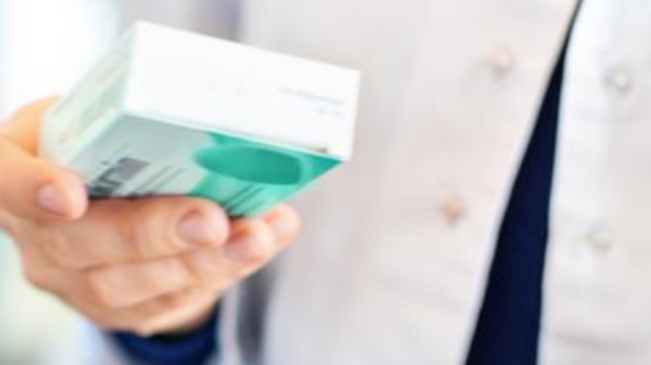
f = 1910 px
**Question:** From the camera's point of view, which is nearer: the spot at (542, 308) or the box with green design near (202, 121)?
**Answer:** The box with green design near (202, 121)

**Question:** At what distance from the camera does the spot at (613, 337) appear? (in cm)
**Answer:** 66.8 centimeters

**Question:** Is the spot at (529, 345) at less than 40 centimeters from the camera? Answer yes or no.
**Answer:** No

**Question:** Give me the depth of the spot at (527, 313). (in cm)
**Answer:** 69.5 centimeters

